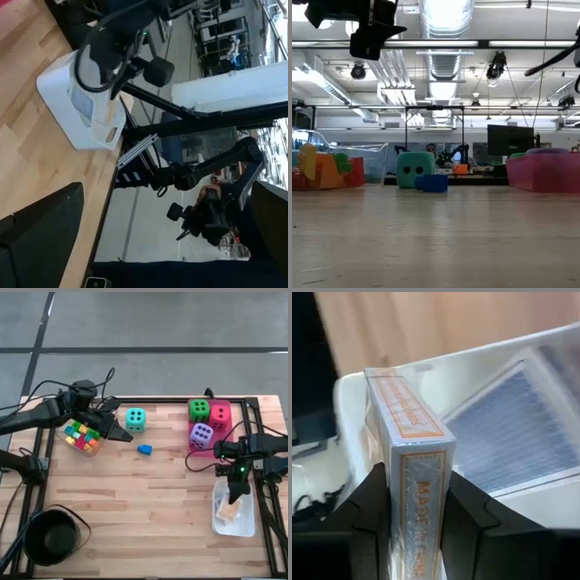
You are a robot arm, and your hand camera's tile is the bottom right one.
**What distance separates the card box at pixel (408, 465) from point (292, 366)?**
67.7 centimetres

**What distance separates point (389, 405) from point (478, 452)?**
8.0 centimetres

**What distance separates point (376, 364) from point (312, 357)?**
47.8 centimetres

**What distance separates point (476, 529) from point (405, 506)?**
2.3 centimetres

**How far away from the viewer does the card box at pixel (408, 465) sit?**
7.3 centimetres

**Does the camera see point (476, 529) at a greater distance than point (389, 405)? Yes or no?**
no

